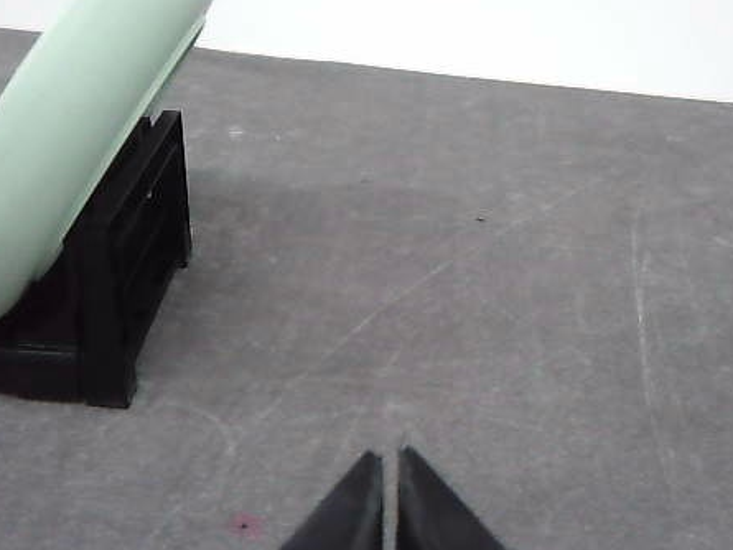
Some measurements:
what's the real distance the point at (373,532) to the pale green plate at (60,117)
Use centimetres.
Roughly 16.2 cm.
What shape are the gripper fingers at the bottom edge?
They are two wedge shapes that narrow toward their tips, side by side with a thin gap between them.
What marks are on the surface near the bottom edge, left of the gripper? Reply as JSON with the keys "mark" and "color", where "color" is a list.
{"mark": "a small smudge with a dark dot in it", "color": ["pink", "black"]}
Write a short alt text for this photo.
A pale green object leans on a black stand at the left of a scuffed grey surface, with dark gripper fingers at the bottom.
Nearer to camera: the pale green plate at (60,117), or the point at (402,170)?
The pale green plate at (60,117).
